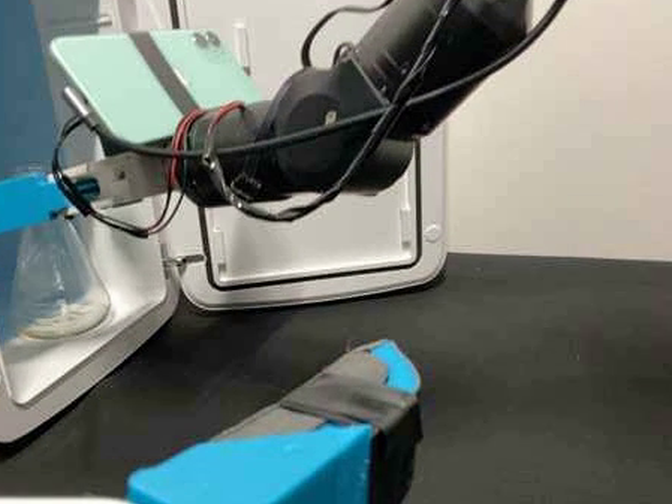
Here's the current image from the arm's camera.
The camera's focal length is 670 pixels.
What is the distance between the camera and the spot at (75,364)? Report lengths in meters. 0.486 meters
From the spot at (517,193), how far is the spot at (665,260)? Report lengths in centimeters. 16.2 centimeters
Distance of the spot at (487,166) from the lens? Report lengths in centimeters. 75.4 centimeters
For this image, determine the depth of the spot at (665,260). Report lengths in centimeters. 72.7 centimeters
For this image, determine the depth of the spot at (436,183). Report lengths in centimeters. 64.4 centimeters
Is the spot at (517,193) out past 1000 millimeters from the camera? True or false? false
